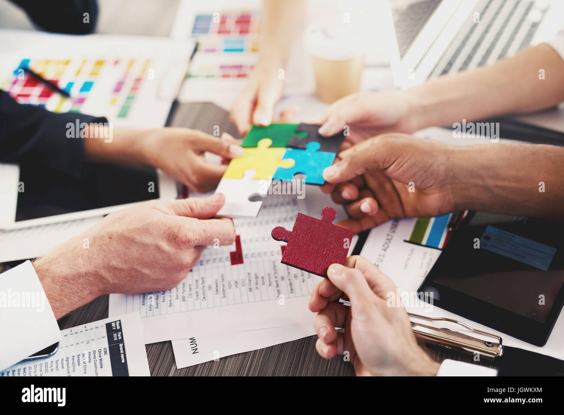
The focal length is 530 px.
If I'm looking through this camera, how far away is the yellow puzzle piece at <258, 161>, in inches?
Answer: Approximately 24.8 in.
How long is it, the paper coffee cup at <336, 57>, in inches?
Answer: Roughly 4.3 in at its longest.
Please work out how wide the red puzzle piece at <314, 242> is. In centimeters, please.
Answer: Looks like 7.6 cm.
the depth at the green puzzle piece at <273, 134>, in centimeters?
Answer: It's 66.4 cm away.
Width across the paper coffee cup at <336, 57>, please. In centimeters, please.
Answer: It's about 7.1 cm across.
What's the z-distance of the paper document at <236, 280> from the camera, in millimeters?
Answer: Somewhere near 584 mm.
